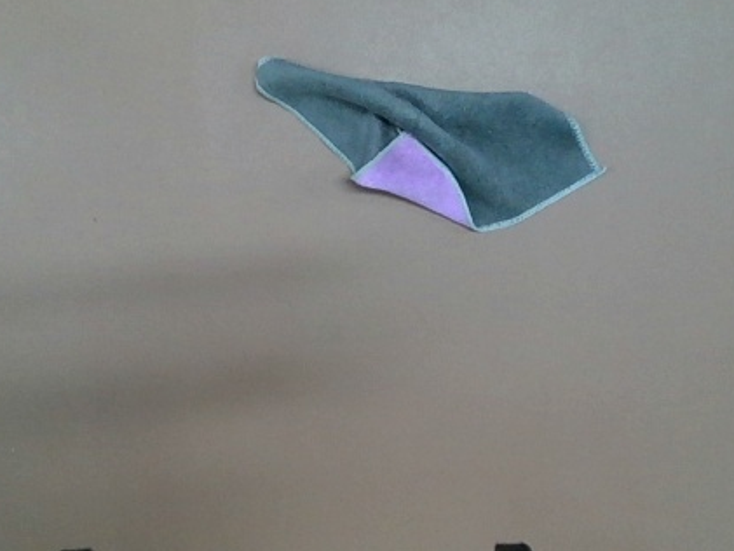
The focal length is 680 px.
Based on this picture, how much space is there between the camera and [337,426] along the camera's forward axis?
0.65 m

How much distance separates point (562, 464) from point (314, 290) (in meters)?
0.30

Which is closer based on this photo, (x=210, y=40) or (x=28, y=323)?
(x=210, y=40)

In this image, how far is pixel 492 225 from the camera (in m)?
0.62

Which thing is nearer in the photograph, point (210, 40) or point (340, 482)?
point (210, 40)

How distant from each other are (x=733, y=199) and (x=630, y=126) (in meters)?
0.12

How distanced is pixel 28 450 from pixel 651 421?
0.62m

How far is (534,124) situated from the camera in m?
0.60

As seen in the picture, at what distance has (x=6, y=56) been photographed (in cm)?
58.6

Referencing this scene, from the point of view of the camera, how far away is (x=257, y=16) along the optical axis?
585 millimetres

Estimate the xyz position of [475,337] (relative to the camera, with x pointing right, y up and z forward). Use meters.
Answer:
(0.102, -0.059, 0.640)

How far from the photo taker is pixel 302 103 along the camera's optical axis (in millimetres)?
598

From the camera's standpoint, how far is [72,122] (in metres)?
0.60

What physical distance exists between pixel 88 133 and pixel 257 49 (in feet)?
0.55

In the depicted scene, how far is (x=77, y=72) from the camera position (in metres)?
0.59

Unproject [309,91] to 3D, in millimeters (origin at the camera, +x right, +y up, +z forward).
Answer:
(-50, 160, 595)

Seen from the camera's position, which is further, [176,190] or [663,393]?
[663,393]

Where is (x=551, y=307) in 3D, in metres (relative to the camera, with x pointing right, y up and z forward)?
(0.173, -0.031, 0.636)

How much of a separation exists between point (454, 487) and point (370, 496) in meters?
0.08

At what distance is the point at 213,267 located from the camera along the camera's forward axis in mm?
624

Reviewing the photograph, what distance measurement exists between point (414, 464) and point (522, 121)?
340mm
